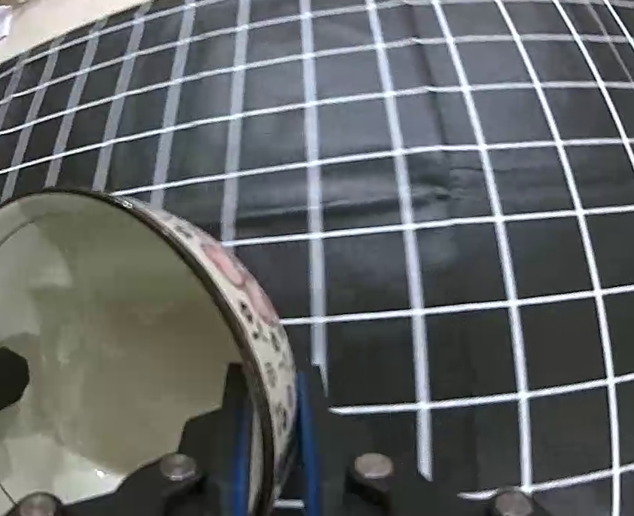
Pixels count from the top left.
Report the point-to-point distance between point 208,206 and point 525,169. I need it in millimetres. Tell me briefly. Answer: Straight line: 188 mm.
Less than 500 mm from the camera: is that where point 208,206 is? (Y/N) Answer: Y
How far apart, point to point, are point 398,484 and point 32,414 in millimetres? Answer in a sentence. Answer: That's roughly 112 mm.
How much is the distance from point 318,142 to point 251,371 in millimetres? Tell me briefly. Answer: 205 mm
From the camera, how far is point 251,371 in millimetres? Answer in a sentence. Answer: I'd estimate 90 mm.
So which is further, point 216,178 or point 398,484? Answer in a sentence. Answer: I'd go with point 216,178.
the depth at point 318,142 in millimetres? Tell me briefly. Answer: 273 mm, roughly.
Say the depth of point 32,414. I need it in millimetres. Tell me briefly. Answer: Roughly 117 mm.
